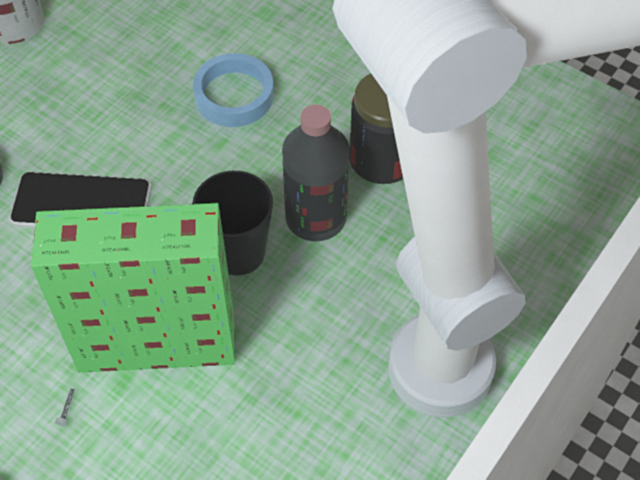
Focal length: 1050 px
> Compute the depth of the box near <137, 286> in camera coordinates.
about 94.1 centimetres
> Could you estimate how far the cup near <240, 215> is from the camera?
about 115.0 centimetres
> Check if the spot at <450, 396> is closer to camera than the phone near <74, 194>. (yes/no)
yes
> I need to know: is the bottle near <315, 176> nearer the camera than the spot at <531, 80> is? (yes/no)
yes
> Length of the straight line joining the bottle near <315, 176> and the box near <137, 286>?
about 22.8 centimetres
